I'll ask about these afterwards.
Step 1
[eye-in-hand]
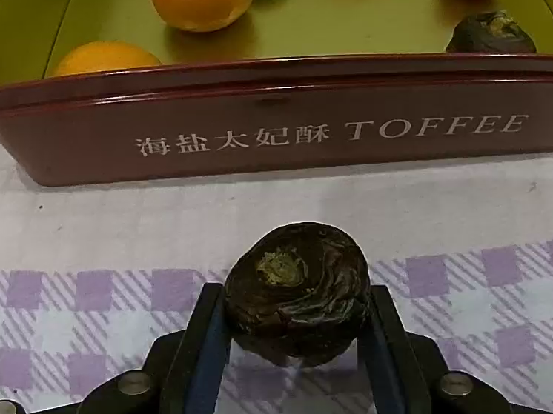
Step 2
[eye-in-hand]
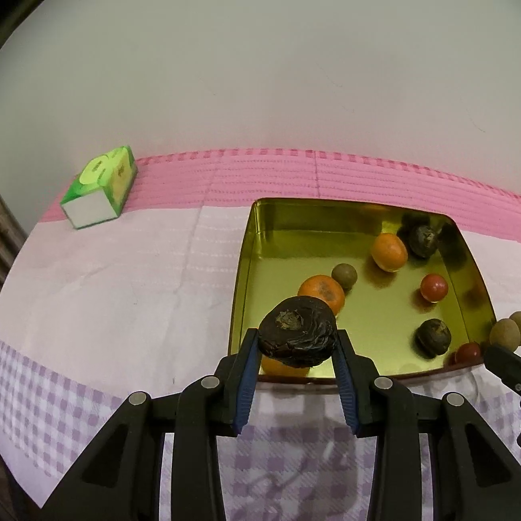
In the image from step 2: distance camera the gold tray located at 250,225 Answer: approx. 231 millimetres
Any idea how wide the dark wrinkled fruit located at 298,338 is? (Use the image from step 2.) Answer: approx. 36 millimetres
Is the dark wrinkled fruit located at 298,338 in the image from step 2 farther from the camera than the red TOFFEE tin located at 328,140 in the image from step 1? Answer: no
